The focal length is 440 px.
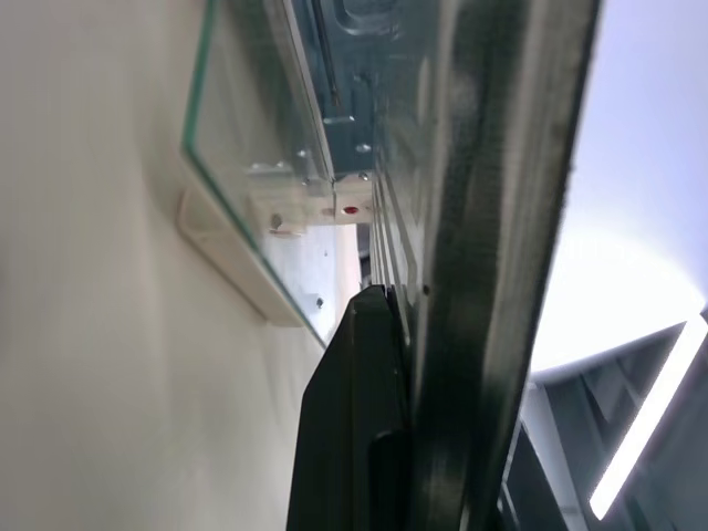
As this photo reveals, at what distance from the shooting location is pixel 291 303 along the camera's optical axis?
0.217 meters

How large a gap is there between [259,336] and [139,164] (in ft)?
0.355

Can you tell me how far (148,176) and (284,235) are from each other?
9.3 cm

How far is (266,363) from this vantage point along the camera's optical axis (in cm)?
22.3

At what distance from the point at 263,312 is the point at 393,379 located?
154 millimetres

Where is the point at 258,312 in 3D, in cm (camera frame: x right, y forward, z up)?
(-4.5, 20.6, -2.1)

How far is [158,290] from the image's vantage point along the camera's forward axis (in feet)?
0.449

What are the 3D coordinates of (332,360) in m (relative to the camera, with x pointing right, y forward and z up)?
(-0.003, 0.070, -0.015)

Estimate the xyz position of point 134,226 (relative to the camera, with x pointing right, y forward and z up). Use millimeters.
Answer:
(-64, 127, 12)

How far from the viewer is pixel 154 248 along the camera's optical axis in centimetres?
13.6

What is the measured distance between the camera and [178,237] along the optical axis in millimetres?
150

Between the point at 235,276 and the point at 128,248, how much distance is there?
0.185 ft

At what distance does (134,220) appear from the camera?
127 mm

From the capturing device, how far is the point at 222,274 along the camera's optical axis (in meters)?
0.174

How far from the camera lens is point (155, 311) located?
0.134 metres

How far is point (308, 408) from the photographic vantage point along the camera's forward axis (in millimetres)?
64

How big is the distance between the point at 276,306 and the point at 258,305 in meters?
0.011
